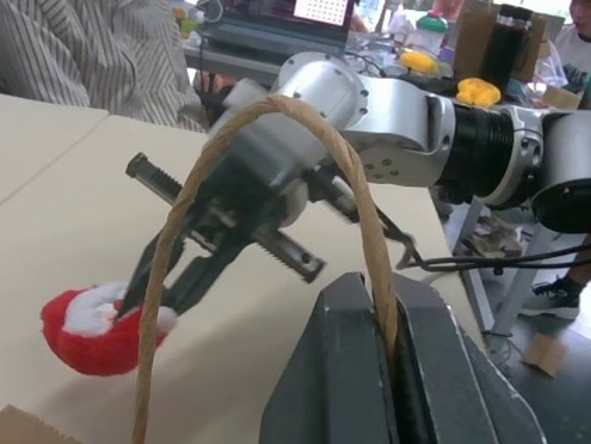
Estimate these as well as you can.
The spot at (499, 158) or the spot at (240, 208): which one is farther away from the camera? the spot at (499, 158)
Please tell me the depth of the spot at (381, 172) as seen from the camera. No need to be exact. 365 millimetres
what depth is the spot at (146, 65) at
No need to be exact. 971 millimetres
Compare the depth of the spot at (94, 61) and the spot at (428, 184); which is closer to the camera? the spot at (428, 184)
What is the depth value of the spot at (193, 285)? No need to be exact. 280 millimetres
